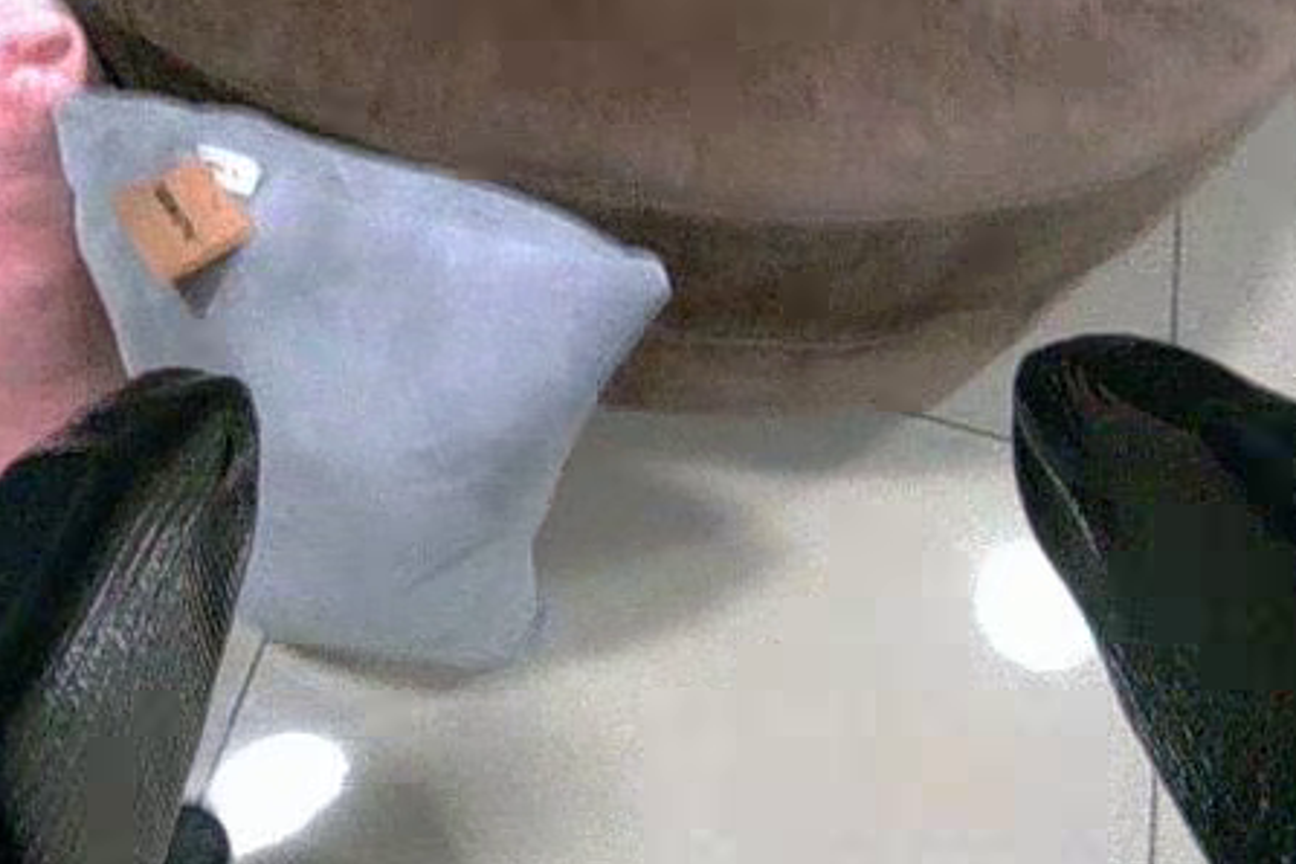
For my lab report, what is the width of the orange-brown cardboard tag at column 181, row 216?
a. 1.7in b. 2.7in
a.
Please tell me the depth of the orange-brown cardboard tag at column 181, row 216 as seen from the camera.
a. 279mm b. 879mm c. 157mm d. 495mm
d.
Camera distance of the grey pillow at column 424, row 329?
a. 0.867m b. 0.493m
b.
